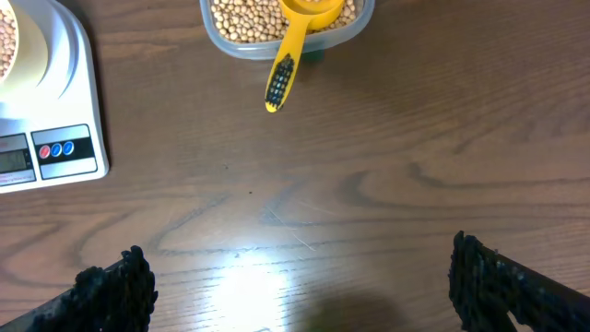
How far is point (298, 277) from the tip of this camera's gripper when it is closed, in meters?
0.26

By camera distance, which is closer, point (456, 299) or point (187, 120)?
point (456, 299)

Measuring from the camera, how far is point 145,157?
1.130 ft

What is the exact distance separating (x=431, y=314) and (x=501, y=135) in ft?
0.70

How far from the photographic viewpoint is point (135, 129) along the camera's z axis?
345 millimetres

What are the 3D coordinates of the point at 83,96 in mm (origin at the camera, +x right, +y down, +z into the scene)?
(-229, -75, 326)

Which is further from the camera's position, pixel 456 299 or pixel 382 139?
pixel 382 139

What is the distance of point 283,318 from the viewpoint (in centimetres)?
33.4

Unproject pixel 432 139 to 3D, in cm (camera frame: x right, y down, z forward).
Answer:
(15.6, -2.7, 33.1)

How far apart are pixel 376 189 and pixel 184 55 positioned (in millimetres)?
267

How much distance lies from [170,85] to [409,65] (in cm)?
27.4

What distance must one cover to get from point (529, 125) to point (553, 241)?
128mm

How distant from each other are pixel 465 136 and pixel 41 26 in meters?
0.47

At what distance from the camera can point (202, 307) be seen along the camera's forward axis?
1.110 feet

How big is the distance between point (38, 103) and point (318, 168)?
0.31 metres

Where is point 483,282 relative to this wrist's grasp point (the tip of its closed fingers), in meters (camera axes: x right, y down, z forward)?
(0.048, -0.005, -0.021)

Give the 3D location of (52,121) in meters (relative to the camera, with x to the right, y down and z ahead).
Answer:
(-0.265, -0.047, 0.327)

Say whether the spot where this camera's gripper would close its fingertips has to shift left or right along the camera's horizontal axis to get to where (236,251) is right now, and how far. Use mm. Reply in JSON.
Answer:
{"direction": "left", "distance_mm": 63}

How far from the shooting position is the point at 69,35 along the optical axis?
1.038 ft

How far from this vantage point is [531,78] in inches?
12.92

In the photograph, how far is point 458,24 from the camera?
0.33m

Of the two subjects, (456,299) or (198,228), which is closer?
(456,299)

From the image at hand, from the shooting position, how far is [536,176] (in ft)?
1.06

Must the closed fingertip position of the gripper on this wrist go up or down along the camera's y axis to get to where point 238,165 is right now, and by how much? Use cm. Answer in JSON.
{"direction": "up", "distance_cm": 3.3}

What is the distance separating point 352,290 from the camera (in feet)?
1.09
